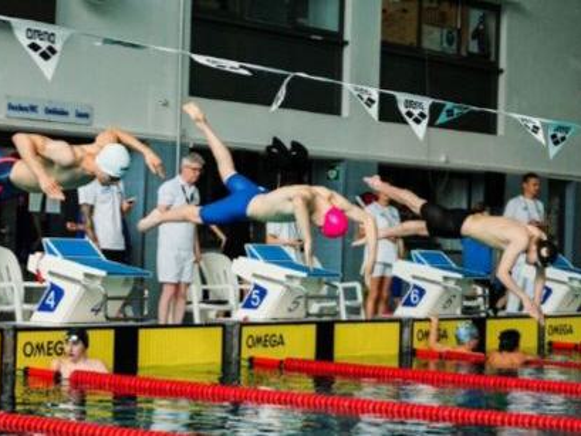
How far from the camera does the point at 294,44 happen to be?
19.6m

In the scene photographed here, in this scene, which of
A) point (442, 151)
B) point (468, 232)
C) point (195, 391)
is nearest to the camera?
point (195, 391)

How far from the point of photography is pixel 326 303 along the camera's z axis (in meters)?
16.5

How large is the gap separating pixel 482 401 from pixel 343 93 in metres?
8.90

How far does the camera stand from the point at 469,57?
22355mm

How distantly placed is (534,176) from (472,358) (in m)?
3.49

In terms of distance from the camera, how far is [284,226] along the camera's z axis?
1721 cm

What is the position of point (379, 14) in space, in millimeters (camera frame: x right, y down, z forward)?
(1132, -2572, 20672)

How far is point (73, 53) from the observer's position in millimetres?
16469

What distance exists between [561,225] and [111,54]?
9.41 m

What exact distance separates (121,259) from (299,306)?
1.75m

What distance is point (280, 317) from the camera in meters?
15.4

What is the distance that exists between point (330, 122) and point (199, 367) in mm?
6883

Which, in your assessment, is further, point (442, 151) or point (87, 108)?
point (442, 151)

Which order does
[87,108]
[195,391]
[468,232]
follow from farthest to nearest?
[87,108]
[468,232]
[195,391]

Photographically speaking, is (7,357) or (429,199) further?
(429,199)

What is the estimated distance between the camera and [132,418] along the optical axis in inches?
395

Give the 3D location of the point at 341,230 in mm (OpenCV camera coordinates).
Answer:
(372, 93, 11877)

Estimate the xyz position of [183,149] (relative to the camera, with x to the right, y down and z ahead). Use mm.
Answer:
(-1166, -746, 17800)

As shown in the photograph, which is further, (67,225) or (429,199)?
(429,199)

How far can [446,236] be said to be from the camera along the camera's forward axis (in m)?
14.0

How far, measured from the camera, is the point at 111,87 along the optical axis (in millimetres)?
17043

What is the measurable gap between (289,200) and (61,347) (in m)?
2.20
